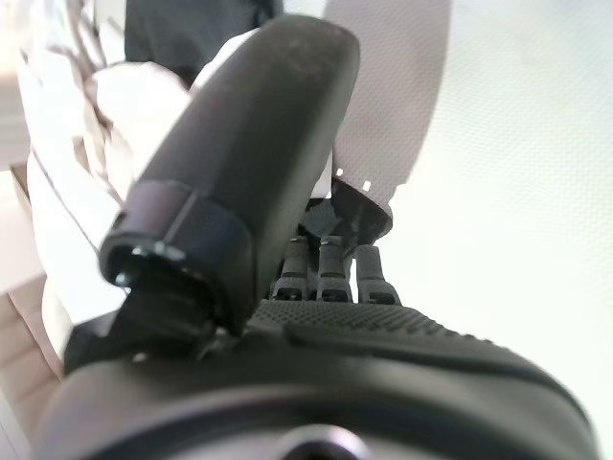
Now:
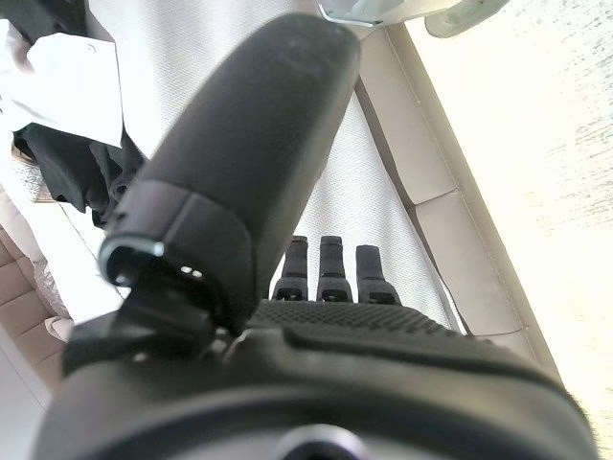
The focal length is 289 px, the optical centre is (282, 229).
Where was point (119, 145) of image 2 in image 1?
[325, 193]
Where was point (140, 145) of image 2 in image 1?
[356, 187]
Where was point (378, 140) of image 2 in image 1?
out of view
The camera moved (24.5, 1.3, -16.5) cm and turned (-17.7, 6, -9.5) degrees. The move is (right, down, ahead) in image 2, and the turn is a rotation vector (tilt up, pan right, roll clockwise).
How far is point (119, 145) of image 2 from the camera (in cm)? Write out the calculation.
Same point in image 1: (325, 193)
Lens distortion: small
Corrected for the turn = (325, 193) rotated by (17.7, -6, 9.5) degrees = (310, 103)
Shift in x = 310 − 119 = 191 px
Pixels from centre = 310 − 282 = 28 px
Depth = (focal length × move right − pixels from centre × move ahead) / shift = (289 × 24.5 − 28 × (-16.5)) / 191 = (7080.5 − (-462)) / 191 = 7542.5 / 191 = 39.5 cm
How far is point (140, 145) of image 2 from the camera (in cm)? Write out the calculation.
Same point in image 1: (356, 187)
Lens distortion: small
Corrected for the turn = (356, 187) rotated by (17.7, -6, 9.5) degrees = (344, 103)
Shift in x = 344 − 140 = 204 px
Pixels from centre = 344 − 282 = 62 px
Depth = (focal length × move right − pixels from centre × move ahead) / shift = (289 × 24.5 − 62 × (-16.5)) / 204 = (7080.5 − (-1023)) / 204 = 8103.5 / 204 = 39.7 cm
